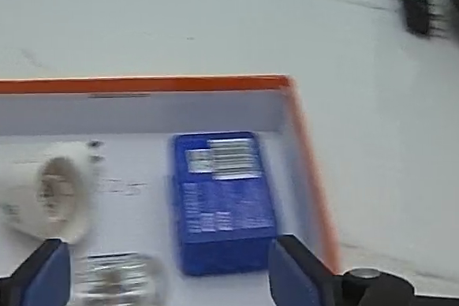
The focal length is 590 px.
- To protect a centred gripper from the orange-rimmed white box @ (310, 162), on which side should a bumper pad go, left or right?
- right
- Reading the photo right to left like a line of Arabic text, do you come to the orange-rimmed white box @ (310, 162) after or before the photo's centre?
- before
